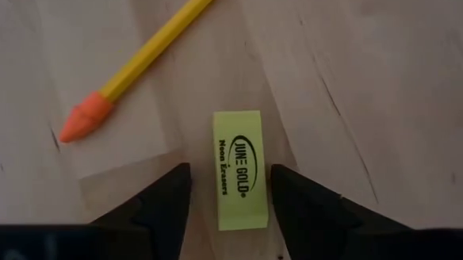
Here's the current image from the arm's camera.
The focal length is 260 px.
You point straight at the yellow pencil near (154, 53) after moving 0.03 m to the left and 0.05 m up.
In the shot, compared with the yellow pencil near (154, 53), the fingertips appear lower.
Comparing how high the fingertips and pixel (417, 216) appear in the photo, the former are higher.
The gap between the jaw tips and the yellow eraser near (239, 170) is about 0.01 m.
